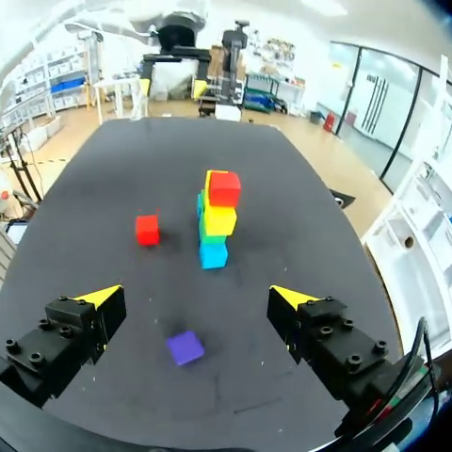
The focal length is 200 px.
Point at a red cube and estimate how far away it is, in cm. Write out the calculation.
Location: (146, 223)
Opposite edges: (147, 216), (147, 245)
Size in the image = 245 - 216 = 29 px
Actual size ≈ 4.2 cm
Distance = focal length × actual size / size in the image = 200 × 4.2 / 29 = 29.0 cm
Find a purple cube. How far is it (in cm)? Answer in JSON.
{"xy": [185, 347], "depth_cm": 16.6}
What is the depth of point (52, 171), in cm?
169.5
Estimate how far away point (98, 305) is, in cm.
7.3
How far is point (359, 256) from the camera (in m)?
0.298
